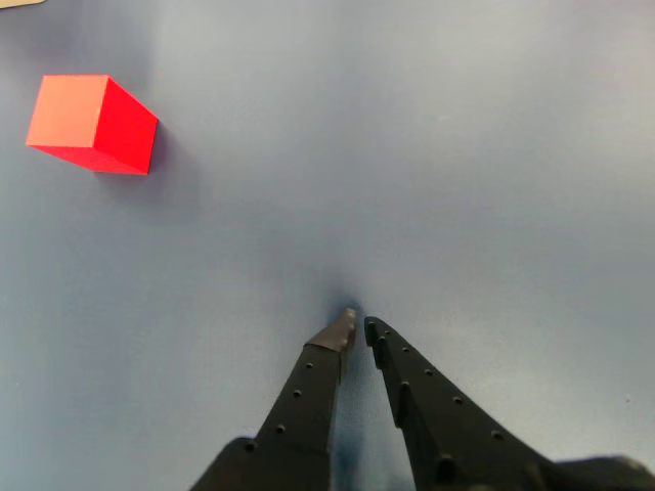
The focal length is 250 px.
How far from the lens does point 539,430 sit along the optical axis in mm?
137

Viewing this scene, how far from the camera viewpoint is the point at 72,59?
0.585 ft

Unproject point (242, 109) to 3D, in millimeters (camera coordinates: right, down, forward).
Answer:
(-52, -91, 168)

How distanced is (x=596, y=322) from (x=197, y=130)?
0.272 metres

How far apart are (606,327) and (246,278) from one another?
0.699 feet

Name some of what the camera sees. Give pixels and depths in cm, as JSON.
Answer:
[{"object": "red cube", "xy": [93, 123], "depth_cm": 12.9}]

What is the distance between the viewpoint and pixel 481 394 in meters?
0.141

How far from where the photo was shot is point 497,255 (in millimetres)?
151

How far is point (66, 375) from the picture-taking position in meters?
0.151

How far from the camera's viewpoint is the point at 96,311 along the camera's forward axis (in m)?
0.155

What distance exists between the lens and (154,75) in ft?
0.570

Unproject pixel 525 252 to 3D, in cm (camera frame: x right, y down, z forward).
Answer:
(12.3, 0.4, 15.1)

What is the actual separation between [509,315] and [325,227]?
118mm

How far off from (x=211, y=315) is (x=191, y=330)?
1.4 cm

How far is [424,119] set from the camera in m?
0.164
